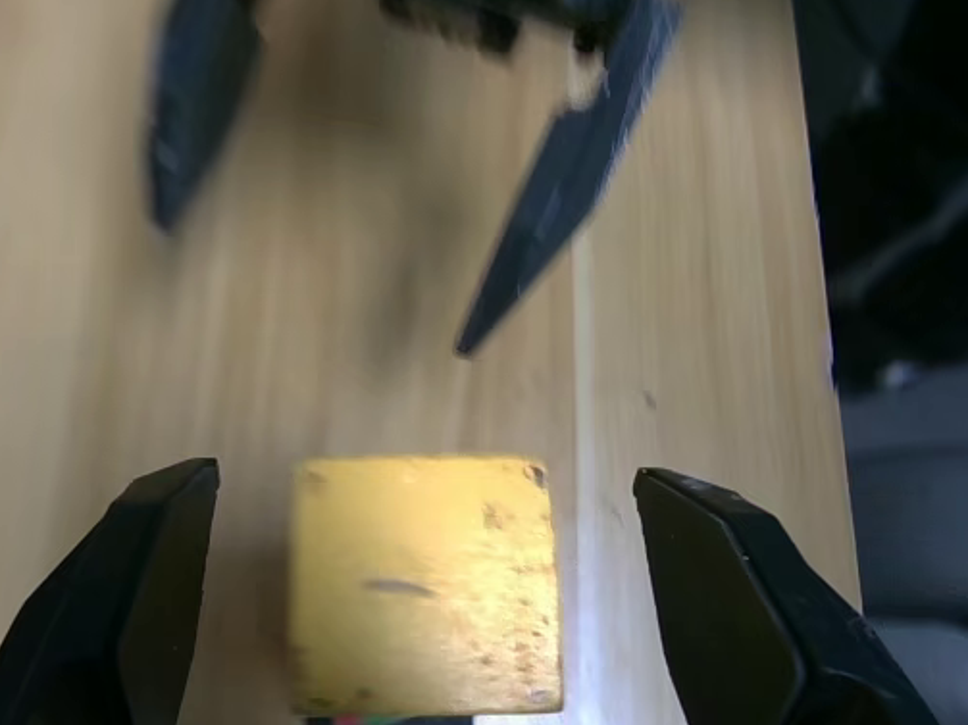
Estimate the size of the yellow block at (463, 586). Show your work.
True span ≈ 3.8 cm
Edges: (291, 586), (557, 586)
Apparent span = 557 - 291 = 266 px
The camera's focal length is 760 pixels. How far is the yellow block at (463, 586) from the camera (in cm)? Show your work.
Depth = focal length * true span / apparent span = 760 * 3.8 / 266 = 10.9 cm
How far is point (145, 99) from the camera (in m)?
0.267
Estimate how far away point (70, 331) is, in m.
0.243
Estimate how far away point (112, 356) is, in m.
0.241
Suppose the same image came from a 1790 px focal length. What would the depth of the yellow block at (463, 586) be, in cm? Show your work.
Depth = focal length * true span / apparent span = 1790 * 3.8 / 266 = 25.6 cm
